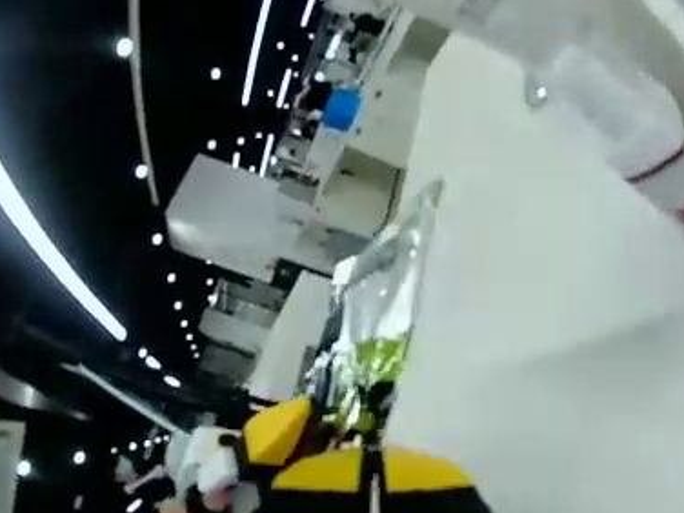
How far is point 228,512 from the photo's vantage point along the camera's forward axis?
0.187m

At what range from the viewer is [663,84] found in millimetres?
61

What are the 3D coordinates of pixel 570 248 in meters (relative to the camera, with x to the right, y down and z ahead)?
(0.142, -0.007, 0.208)

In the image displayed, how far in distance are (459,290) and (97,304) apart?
3819 millimetres

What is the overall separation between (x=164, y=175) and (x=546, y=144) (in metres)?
4.709

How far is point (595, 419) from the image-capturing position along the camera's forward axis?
142mm

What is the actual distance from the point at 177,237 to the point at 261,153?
1747 mm

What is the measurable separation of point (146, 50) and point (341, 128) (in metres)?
2.024

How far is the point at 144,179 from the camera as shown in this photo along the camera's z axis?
3.798 m

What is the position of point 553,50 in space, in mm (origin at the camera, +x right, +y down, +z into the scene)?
(59, -61, 85)

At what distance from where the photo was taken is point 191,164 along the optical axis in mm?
4696

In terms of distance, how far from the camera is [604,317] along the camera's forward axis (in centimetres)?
16.2

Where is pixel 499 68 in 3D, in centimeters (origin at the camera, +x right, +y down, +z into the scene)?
(19.4, -24.5, 41.5)

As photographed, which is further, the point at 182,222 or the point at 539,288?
the point at 182,222

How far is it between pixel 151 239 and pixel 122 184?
1169 mm

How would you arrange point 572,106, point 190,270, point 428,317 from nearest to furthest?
point 572,106 → point 428,317 → point 190,270

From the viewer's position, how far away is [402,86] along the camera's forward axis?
2.316m

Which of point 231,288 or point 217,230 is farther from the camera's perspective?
point 231,288

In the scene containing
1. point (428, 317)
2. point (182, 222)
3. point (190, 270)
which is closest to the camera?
point (428, 317)

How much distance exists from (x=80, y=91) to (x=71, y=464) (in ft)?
12.904

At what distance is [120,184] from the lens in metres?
3.390

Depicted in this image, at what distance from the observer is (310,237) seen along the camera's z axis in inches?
176.51

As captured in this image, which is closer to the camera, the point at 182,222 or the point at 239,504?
the point at 239,504
